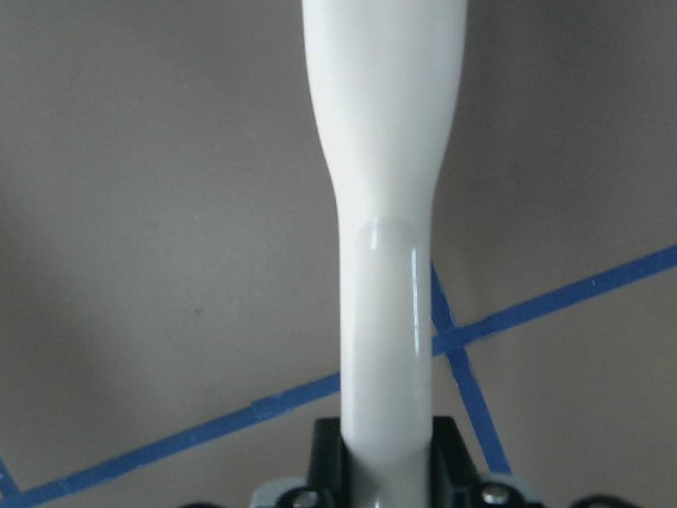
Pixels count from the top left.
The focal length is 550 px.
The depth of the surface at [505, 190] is 0.24m.
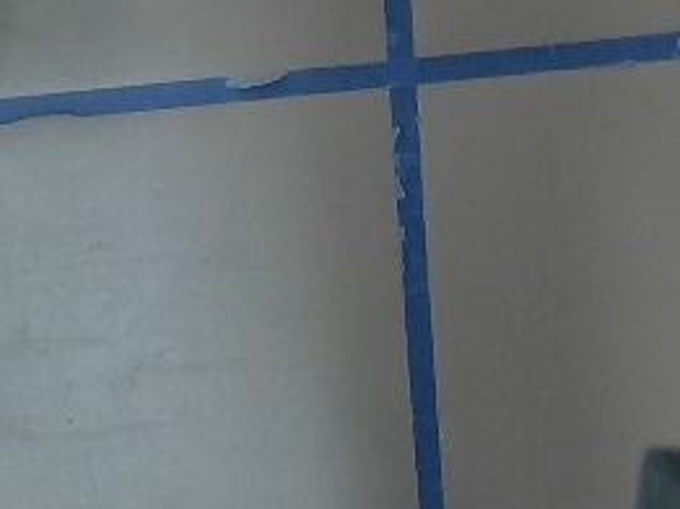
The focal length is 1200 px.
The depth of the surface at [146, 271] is 0.45m.
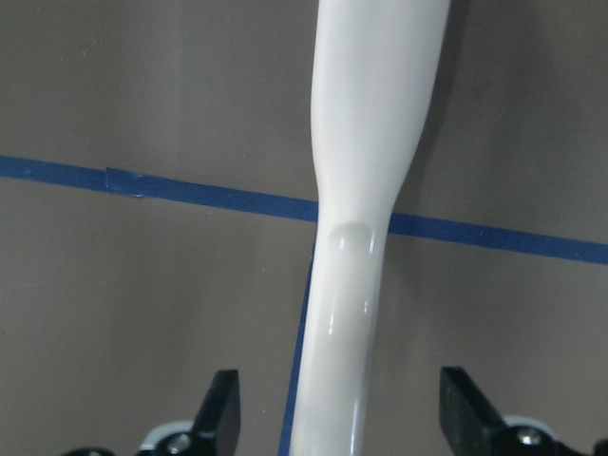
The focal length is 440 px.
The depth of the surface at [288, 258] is 0.21m.
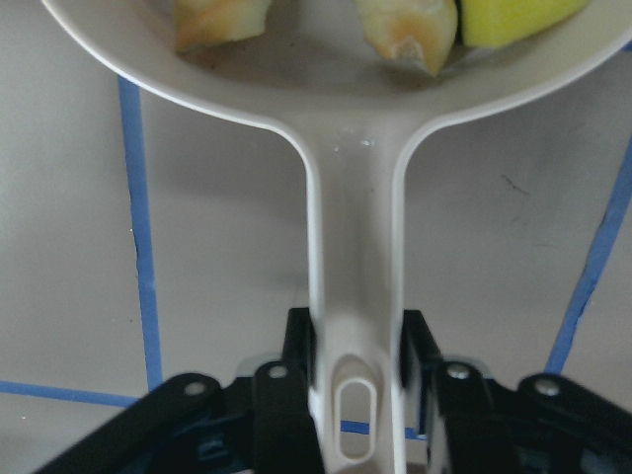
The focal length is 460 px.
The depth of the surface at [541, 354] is 0.25m.
